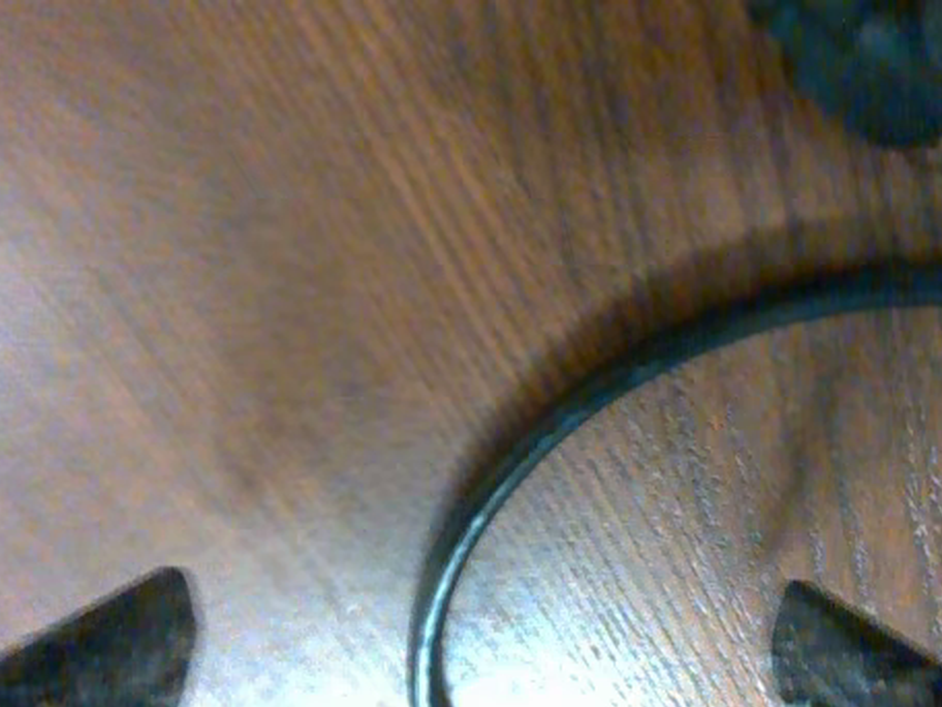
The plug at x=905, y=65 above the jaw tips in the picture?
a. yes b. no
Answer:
a. yes
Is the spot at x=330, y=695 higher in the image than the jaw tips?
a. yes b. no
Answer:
b. no
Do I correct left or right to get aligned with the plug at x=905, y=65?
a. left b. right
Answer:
b. right
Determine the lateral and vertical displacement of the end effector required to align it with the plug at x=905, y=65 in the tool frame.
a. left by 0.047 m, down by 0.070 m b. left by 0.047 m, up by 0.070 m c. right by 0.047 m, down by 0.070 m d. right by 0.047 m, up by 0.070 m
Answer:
d. right by 0.047 m, up by 0.070 m
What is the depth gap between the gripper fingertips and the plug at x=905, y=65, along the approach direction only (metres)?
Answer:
0.012 m
